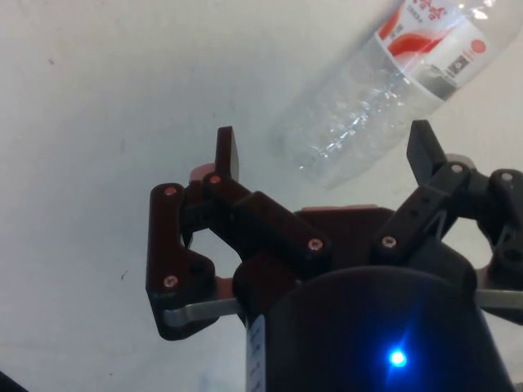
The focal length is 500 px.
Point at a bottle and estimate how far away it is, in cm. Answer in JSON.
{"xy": [391, 90], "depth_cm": 33.4}
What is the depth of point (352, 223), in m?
0.151
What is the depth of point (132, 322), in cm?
58.9
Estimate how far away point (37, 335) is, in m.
0.588
